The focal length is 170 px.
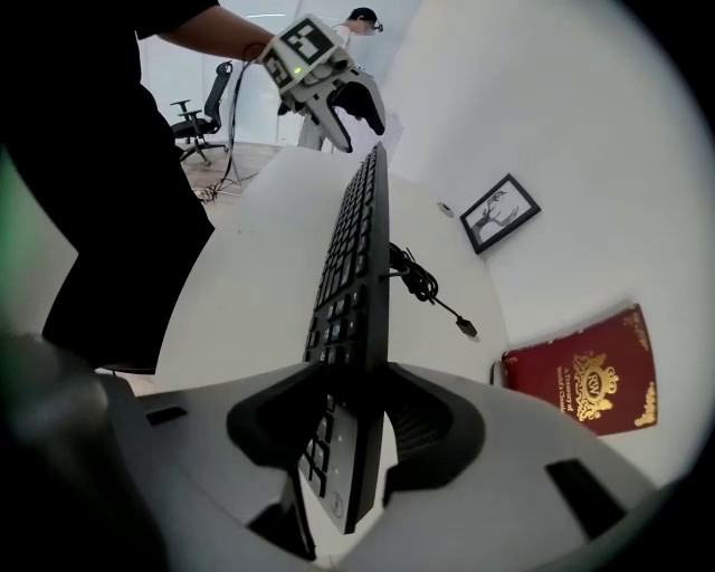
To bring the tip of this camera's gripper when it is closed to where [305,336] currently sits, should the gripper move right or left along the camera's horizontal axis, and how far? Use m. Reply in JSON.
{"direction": "left", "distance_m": 0.052}

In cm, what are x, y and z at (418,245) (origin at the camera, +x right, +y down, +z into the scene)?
(12.4, -7.9, 32.4)

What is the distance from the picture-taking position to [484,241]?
37.9 centimetres

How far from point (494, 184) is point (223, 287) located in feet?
2.181

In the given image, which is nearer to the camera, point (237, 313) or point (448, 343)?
point (237, 313)

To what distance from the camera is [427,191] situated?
476mm

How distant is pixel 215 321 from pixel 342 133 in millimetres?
288

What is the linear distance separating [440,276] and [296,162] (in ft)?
1.325

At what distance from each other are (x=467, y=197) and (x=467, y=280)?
34.4cm

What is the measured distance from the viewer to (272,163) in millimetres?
304

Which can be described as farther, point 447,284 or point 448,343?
point 447,284

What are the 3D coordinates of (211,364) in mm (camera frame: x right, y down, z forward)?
(-154, 86, 136)

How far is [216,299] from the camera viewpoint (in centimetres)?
16.6

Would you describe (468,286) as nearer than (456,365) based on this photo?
No

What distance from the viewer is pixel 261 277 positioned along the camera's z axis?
0.646 ft

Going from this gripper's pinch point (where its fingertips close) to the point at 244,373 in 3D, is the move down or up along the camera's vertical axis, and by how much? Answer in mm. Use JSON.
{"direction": "down", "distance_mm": 41}

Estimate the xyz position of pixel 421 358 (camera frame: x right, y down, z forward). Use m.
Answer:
(0.091, 0.103, 0.216)

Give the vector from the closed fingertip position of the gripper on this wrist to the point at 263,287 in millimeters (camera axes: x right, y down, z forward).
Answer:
(-108, -49, 85)

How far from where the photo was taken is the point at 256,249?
0.210 m

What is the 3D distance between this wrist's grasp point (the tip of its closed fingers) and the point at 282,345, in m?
0.101

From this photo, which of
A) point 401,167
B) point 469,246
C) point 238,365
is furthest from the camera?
point 401,167

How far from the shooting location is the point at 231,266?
18.9 cm

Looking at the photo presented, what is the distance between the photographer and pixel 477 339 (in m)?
0.265

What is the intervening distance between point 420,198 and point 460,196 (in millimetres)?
205

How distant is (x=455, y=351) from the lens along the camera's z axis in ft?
0.780

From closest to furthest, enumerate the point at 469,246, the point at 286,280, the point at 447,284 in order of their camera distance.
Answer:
the point at 286,280 < the point at 447,284 < the point at 469,246

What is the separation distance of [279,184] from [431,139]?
2.962ft
